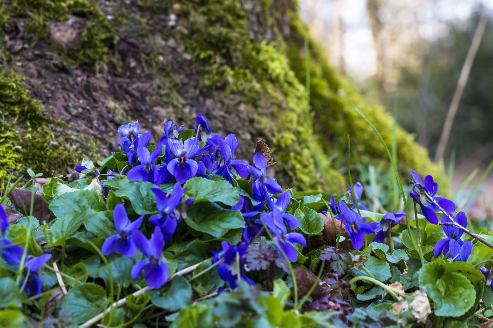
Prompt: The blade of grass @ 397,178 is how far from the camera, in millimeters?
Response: 152 millimeters

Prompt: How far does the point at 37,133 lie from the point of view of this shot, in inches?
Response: 9.3 inches

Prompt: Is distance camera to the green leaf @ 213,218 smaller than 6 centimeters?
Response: no

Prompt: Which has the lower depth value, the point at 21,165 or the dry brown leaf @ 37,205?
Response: the dry brown leaf @ 37,205

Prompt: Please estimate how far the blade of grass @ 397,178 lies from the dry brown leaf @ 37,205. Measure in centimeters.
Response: 14.9 centimeters

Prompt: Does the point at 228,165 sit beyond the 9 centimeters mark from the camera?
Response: yes

